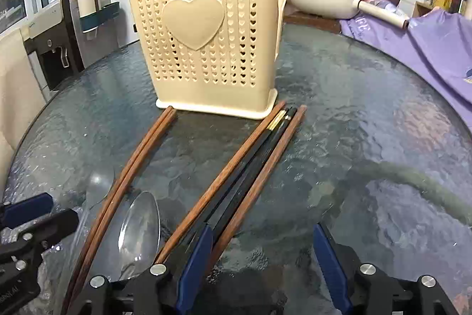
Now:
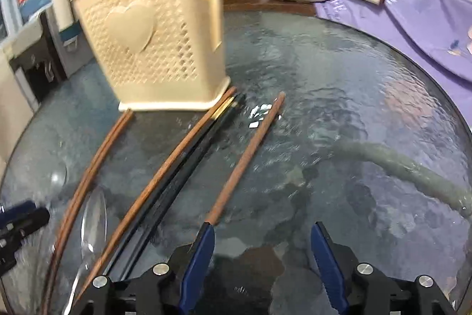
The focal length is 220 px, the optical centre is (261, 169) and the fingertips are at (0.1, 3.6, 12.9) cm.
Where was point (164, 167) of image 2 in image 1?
[223, 175]
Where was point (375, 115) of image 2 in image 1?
[393, 136]
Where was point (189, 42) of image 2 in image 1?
[256, 47]
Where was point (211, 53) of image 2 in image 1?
[273, 62]
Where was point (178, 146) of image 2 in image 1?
[236, 154]
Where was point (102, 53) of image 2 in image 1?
[148, 45]
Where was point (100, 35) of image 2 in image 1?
[152, 24]
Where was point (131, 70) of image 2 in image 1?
[181, 67]
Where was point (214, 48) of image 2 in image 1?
[275, 58]
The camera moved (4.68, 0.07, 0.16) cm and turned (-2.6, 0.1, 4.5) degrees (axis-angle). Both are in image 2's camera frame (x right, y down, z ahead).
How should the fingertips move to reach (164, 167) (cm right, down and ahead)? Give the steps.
Match in image 1: (223, 175)
Lens distortion: too large to triangulate
Depth by eye: about 15.8 cm
Right of the camera: about -7.5 cm
Down from the camera: about -0.2 cm
From the fingertips = (right, down, depth) - fingertips = (-7.5, -0.2, 15.8) - (0.1, 3.6, 12.9) = (-7.6, -3.8, 2.9) cm
Between the fingers? no
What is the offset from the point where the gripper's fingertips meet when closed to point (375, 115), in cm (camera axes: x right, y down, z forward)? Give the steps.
Match in image 1: (393, 136)
Lens distortion: too large to triangulate
Depth by eye: about 20.4 cm
Right of the camera: about 11.9 cm
Down from the camera: about -5.7 cm
From the fingertips = (right, down, depth) - fingertips = (11.9, -5.7, 20.4) - (0.1, 3.6, 12.9) = (11.8, -9.3, 7.5) cm
Between the fingers? no
